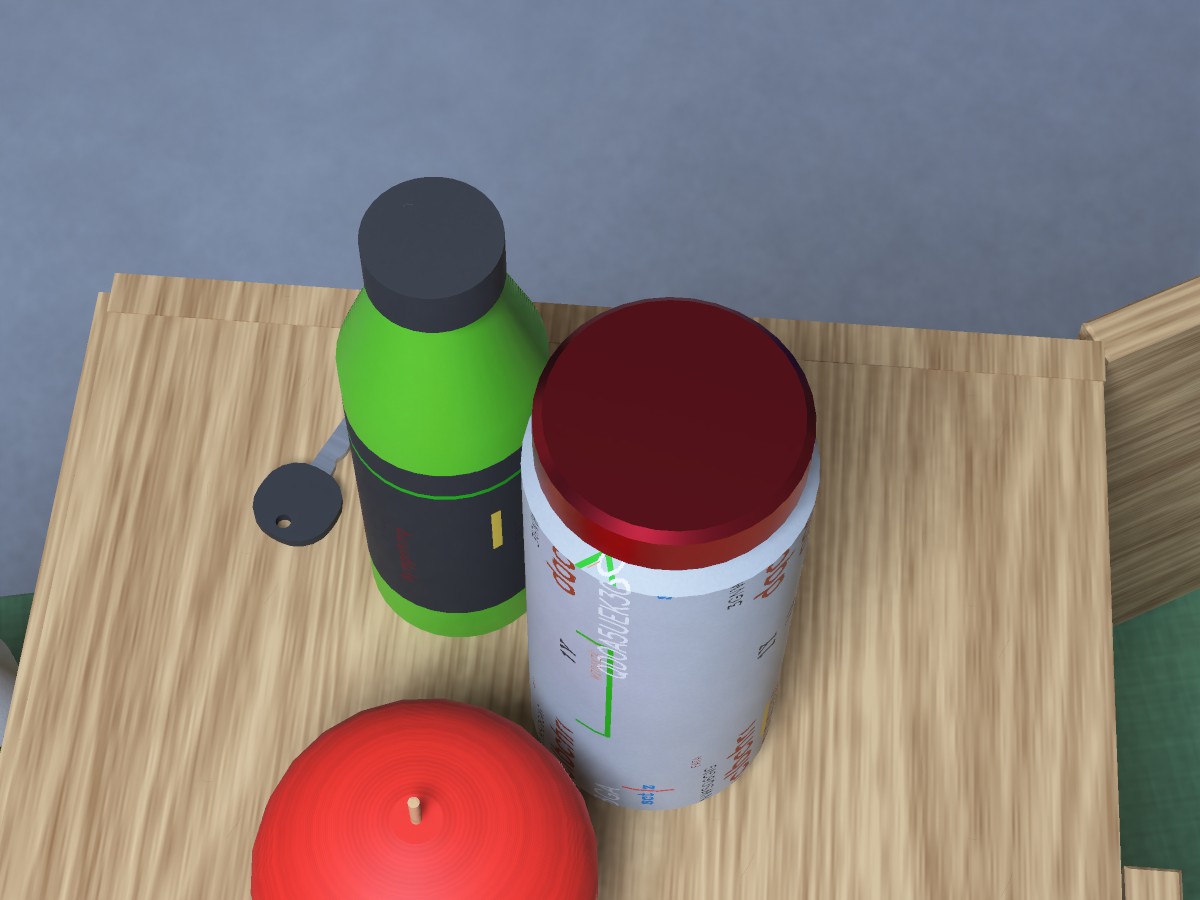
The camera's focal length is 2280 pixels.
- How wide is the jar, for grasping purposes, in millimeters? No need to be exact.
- Looks like 58 millimetres.
